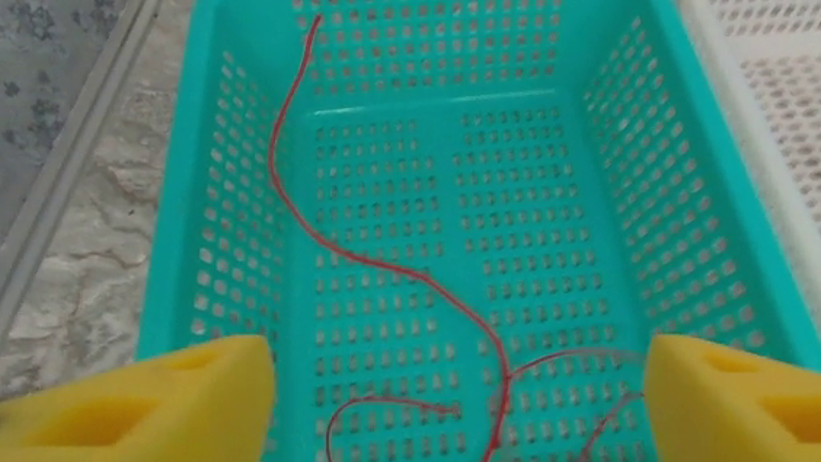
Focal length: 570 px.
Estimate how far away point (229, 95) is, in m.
0.307
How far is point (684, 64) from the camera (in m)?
0.290
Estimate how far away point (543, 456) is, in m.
0.288
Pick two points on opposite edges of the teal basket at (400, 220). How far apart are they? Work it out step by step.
Actual size ~ 26.3 cm
Opposite edges: (157, 220), (767, 220)
Apparent size = 767 - 157 = 610 px
